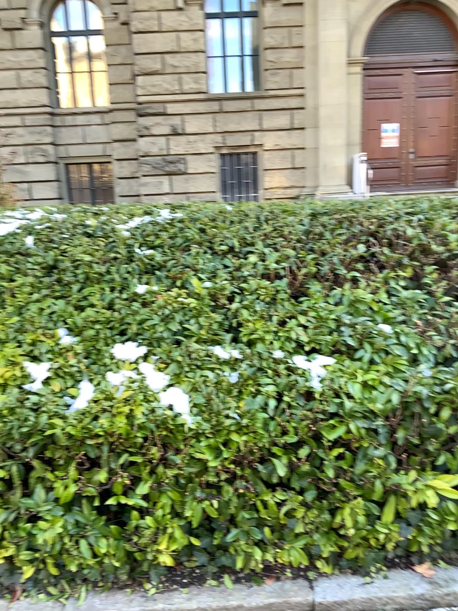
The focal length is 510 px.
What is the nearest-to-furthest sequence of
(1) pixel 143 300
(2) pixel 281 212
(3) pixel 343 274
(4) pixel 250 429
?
(4) pixel 250 429 < (1) pixel 143 300 < (3) pixel 343 274 < (2) pixel 281 212

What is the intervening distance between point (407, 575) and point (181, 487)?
1.00 m

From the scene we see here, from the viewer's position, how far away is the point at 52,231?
3.02m

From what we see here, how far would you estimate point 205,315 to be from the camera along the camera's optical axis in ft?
7.95

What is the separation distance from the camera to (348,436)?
2.01 m

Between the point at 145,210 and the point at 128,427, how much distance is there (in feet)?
6.10

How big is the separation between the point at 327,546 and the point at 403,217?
198 centimetres

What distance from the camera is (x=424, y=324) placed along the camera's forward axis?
236 cm

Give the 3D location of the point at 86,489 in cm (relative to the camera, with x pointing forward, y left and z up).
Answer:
(204, 57, -77)

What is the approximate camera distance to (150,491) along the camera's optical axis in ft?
6.64

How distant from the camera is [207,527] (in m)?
2.10

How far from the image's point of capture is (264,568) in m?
2.10

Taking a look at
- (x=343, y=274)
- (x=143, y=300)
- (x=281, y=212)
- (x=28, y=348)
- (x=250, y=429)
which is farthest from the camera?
(x=281, y=212)

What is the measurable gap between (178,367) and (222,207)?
153 cm

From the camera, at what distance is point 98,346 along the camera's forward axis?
90.7 inches

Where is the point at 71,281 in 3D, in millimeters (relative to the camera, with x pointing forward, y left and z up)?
(2621, 812, 89)

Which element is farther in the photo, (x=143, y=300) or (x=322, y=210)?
(x=322, y=210)

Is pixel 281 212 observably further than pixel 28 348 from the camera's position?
Yes

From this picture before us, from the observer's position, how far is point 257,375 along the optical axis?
216 centimetres

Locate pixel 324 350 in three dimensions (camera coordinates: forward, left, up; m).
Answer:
(2.28, -0.43, -0.23)

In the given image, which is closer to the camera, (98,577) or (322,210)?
(98,577)

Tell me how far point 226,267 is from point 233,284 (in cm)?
14

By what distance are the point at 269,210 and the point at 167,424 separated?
5.77 feet
